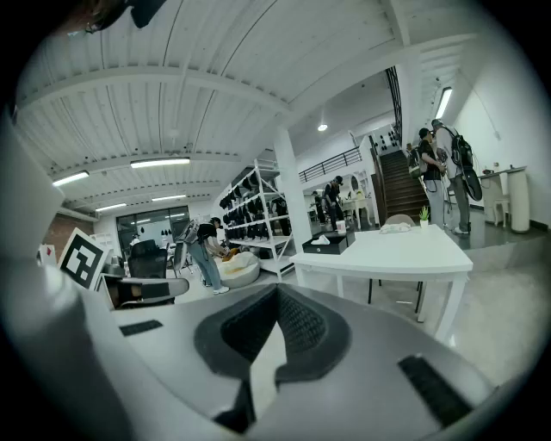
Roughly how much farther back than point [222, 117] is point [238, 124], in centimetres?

~30 centimeters

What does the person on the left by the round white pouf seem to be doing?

bending over, handling something on it

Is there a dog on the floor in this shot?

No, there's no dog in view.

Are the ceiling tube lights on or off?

on

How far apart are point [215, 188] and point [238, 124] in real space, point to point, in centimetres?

~320 centimeters

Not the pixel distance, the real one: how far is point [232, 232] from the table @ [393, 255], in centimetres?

~316 centimeters

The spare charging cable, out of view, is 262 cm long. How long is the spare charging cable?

262 cm

